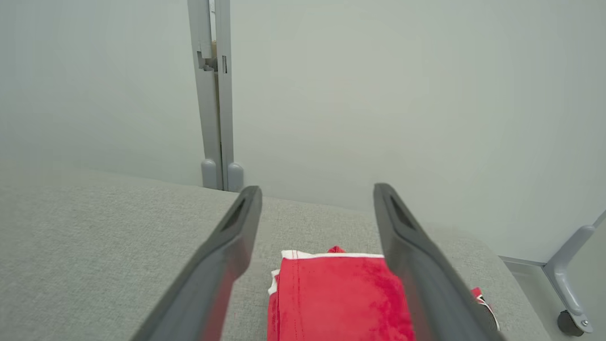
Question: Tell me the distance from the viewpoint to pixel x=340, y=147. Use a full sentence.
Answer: The depth of pixel x=340, y=147 is 66.3 cm.

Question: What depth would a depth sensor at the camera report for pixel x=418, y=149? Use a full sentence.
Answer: The depth of pixel x=418, y=149 is 63.8 cm.

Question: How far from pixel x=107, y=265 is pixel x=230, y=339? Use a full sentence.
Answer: The distance separating pixel x=230, y=339 and pixel x=107, y=265 is roughly 16.1 cm.

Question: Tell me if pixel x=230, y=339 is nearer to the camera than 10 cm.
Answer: no

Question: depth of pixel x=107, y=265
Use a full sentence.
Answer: Pixel x=107, y=265 lies at roughly 30.1 cm from the camera.

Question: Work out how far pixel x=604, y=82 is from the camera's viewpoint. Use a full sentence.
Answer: Pixel x=604, y=82 sits 50.9 cm from the camera.

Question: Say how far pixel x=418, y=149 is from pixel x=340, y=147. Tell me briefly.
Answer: Straight-line distance, pixel x=418, y=149 to pixel x=340, y=147: 17.6 cm.

